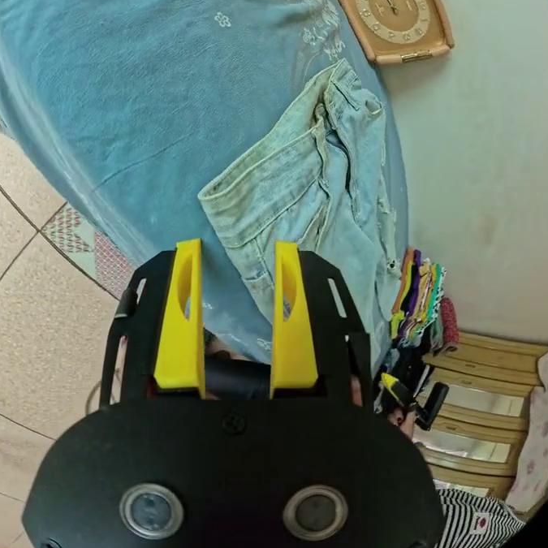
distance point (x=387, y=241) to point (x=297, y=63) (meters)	0.58
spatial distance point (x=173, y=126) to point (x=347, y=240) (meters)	0.33
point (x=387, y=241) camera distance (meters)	0.68
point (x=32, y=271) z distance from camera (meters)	0.43
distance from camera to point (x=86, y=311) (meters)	0.58
